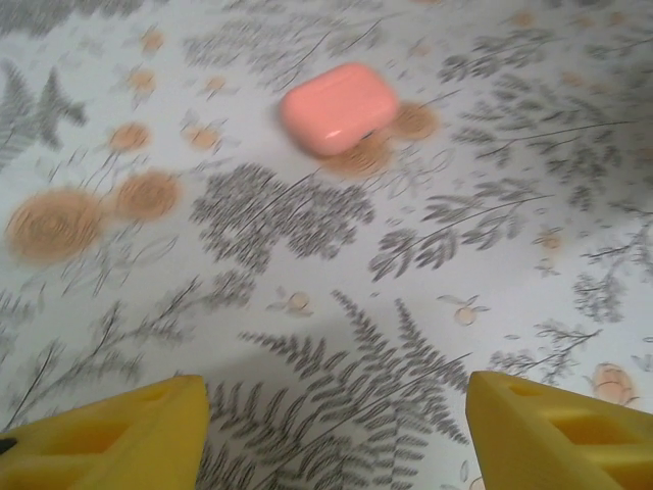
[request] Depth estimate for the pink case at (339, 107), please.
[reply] roughly 20.0 cm
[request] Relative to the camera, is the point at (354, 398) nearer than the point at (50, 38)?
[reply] yes
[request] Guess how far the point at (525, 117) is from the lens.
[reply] roughly 23.6 cm
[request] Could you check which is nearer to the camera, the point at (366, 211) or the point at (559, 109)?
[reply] the point at (366, 211)
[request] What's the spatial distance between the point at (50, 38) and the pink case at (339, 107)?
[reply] roughly 18.5 cm
